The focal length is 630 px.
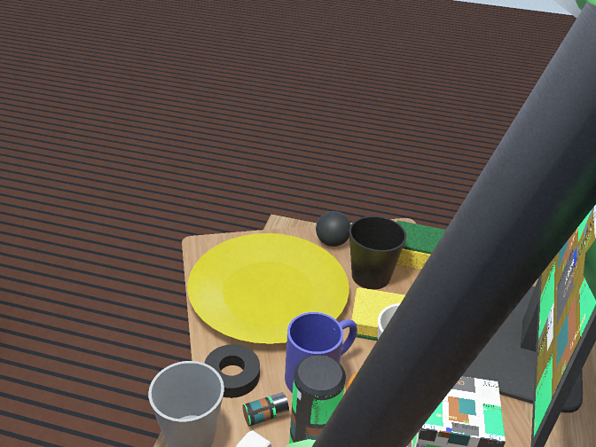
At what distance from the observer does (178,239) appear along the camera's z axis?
237.6 centimetres

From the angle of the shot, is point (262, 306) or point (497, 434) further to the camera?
point (262, 306)

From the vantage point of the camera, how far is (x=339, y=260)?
0.990 m

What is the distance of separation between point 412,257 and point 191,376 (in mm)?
410

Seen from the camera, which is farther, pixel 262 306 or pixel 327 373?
pixel 262 306

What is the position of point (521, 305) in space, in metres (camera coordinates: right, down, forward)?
(0.324, 0.119, 0.914)

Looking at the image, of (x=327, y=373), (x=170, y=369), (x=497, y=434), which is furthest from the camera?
(x=170, y=369)

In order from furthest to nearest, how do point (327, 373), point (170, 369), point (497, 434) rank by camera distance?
point (170, 369), point (327, 373), point (497, 434)

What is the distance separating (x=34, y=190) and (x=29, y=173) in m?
0.137

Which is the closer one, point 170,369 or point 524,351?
point 170,369

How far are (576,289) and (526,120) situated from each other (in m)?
0.320

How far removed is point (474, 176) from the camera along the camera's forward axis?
2.840 m

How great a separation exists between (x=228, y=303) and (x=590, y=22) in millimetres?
704

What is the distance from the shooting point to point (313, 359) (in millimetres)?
654

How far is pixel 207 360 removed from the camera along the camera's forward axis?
0.793 metres

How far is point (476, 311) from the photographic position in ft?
1.067

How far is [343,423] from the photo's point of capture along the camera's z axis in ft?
1.351

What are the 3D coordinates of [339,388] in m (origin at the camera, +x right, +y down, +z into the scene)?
(0.041, 0.164, 0.630)

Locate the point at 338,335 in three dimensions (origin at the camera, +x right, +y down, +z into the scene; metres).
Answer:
(0.049, 0.137, 0.768)

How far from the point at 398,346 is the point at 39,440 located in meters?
1.595

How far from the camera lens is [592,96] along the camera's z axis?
0.843ft

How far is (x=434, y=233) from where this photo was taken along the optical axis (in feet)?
3.251

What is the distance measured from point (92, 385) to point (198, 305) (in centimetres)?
112.0
